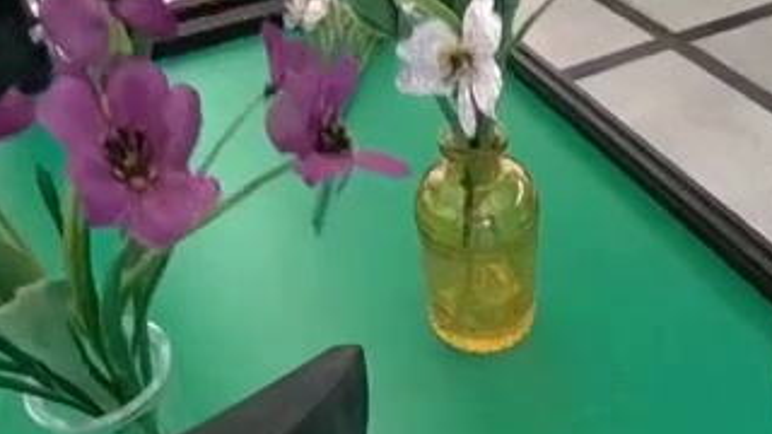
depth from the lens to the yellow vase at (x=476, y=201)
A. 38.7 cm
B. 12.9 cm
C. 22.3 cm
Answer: A.
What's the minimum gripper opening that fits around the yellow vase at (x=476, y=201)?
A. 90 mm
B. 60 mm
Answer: B.
